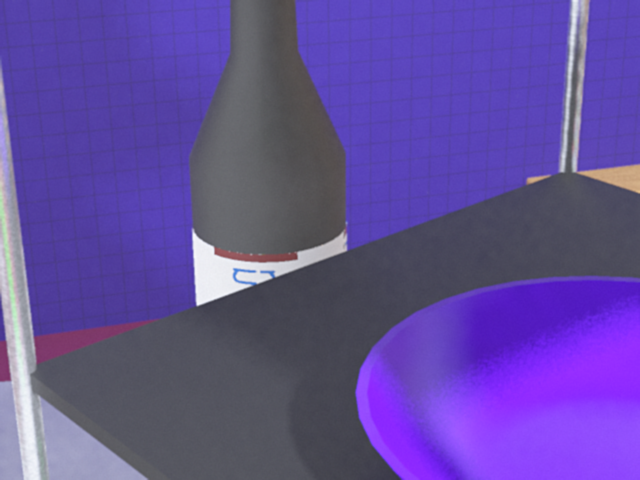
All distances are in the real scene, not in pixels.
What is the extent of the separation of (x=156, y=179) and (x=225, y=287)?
224.2 centimetres

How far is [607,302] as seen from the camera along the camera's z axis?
409 mm

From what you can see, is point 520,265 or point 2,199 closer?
point 2,199

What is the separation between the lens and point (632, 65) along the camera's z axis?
304.8 cm

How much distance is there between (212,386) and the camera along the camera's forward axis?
40.8cm

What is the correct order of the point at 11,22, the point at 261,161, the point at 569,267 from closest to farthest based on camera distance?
1. the point at 569,267
2. the point at 261,161
3. the point at 11,22

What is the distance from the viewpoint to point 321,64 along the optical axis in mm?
2817

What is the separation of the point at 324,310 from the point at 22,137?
2.33 meters

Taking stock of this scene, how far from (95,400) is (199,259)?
210mm

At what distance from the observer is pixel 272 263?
584 millimetres

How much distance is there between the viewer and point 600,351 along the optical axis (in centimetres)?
40.2

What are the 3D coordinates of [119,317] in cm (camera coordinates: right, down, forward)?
(-46.9, 18.1, 291.2)

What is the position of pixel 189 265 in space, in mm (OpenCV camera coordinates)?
(-305, 60, 2913)

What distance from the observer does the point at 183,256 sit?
2.90 meters

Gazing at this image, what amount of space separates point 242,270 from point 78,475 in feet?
0.58

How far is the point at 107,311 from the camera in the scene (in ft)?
9.51

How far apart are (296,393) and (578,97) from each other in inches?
9.49

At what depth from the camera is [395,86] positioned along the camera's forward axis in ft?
9.48

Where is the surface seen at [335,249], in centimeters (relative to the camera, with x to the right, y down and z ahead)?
(0.7, 0.5, 60.1)

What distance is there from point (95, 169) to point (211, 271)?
221.2 centimetres

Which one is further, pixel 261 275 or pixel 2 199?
pixel 261 275

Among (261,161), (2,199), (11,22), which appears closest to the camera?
(2,199)

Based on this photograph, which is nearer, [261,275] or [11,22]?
[261,275]
